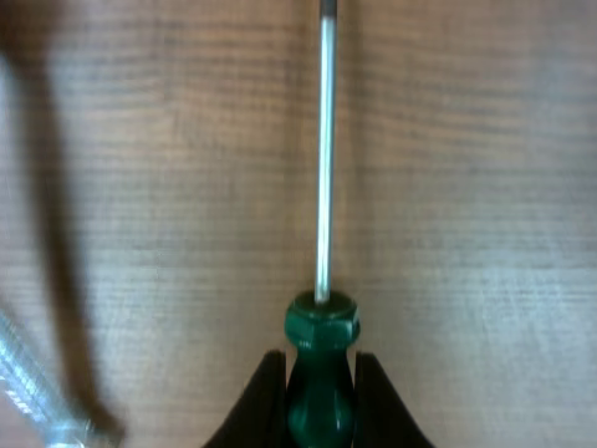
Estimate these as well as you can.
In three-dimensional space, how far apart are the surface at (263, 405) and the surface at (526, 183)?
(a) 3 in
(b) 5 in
a
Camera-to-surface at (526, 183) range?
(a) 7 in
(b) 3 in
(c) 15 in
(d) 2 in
b
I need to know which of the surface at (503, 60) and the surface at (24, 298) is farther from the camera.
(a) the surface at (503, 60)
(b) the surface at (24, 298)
b
